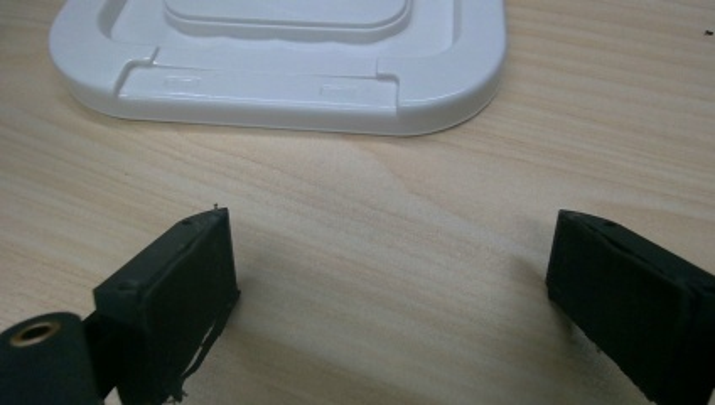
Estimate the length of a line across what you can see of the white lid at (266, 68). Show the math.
Actual span ≈ 14.9 cm
Edge pixels: (58, 68), (499, 68)
Apparent span = 499 - 58 = 441 px
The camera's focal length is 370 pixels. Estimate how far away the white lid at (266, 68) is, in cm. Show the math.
Distance from the camera = focal length * actual span / apparent span = 370 * 14.9 / 441 = 12.5 cm
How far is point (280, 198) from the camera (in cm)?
11.4
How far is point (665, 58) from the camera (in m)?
0.141
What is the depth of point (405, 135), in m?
0.124
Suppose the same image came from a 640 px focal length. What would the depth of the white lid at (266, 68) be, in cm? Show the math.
Distance from the camera = focal length * actual span / apparent span = 640 * 14.9 / 441 = 21.6 cm
